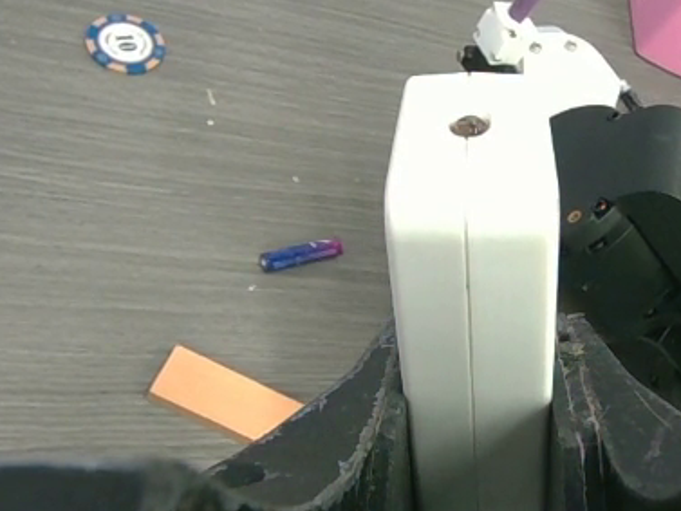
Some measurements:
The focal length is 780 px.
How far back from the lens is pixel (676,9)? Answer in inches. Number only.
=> 22.3
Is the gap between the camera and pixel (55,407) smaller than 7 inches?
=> nope
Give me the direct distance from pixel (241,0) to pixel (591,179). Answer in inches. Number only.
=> 13.8
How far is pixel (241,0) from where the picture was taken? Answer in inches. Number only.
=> 19.9
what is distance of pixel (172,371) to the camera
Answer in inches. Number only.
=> 15.0
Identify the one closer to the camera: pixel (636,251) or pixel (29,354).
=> pixel (636,251)
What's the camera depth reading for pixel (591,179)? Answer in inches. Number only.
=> 8.4
